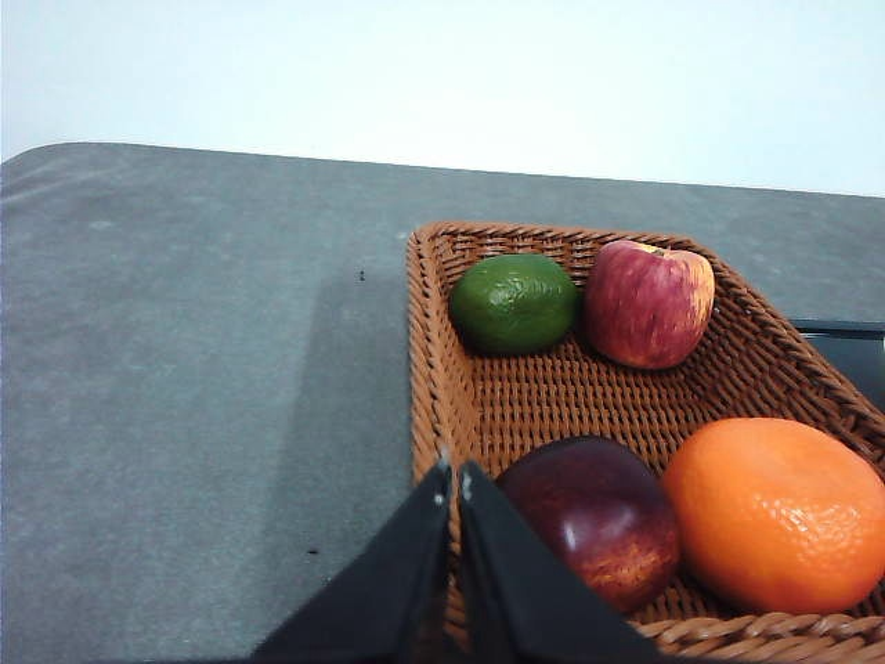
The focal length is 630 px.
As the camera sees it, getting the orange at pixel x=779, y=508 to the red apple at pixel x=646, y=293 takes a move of 0.6 cm left, 7.8 cm up and 12.6 cm forward.
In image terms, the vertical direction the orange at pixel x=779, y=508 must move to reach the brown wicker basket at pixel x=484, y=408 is up.
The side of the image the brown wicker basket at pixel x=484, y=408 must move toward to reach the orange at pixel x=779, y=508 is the right.
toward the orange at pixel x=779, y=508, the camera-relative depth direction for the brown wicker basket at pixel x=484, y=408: closer
